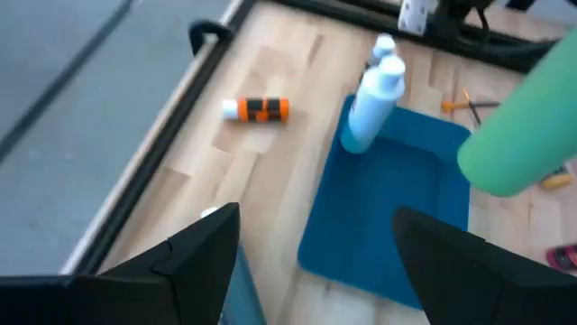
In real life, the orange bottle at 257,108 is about 9.9 cm long.
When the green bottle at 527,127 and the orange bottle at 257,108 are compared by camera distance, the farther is the orange bottle.
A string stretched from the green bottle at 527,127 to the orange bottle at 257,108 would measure 34.5 cm.
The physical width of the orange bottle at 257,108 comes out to 3.6 cm.
